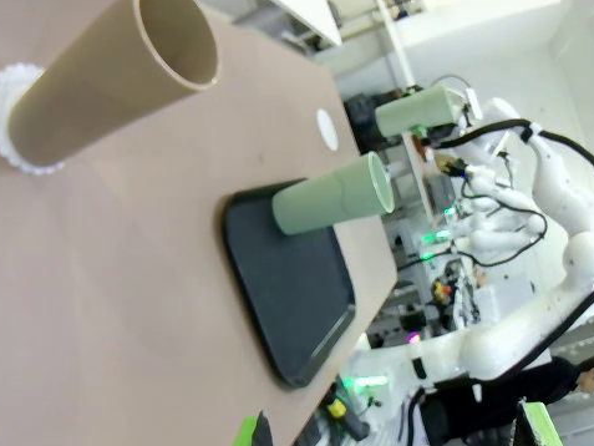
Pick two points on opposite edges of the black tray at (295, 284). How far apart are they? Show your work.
True span ≈ 26.5 cm
Edge pixels: (259, 188), (325, 358)
Span in pixels = √((325 - 259)² + (358 - 188)²) = 182 px
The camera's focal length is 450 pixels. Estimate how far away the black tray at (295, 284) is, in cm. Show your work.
Depth = focal length × true span / span in pixels = 450 × 26.5 / 182 = 65.5 cm
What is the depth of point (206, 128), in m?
0.53
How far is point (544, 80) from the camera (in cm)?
436.5
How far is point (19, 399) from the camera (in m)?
0.23
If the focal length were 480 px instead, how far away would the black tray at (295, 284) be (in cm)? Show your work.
Depth = focal length × true span / span in pixels = 480 × 26.5 / 182 = 69.9 cm
